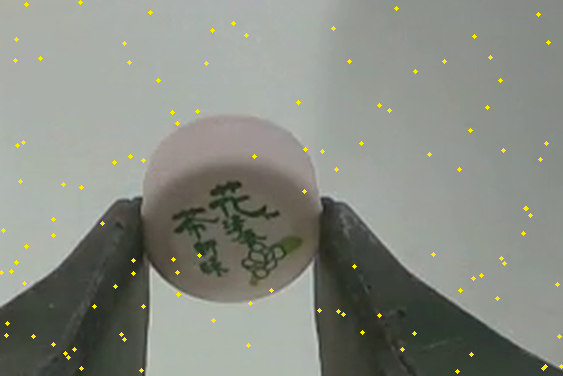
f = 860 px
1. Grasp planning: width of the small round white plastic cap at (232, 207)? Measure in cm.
2.8 centimeters
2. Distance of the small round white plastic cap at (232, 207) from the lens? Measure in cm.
13.6 centimeters
